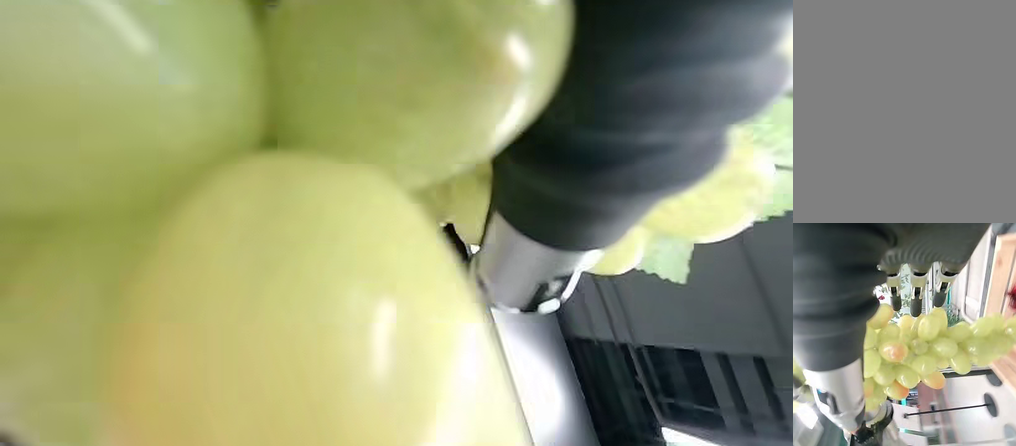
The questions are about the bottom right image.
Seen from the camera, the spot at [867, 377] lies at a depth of 13.7 centimeters.
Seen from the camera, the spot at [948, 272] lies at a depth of 12.8 centimeters.
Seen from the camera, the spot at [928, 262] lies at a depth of 8.5 centimeters.
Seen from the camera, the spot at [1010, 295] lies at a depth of 53.2 centimeters.
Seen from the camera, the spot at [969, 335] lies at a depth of 14.3 centimeters.
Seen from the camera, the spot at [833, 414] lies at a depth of 7.4 centimeters.
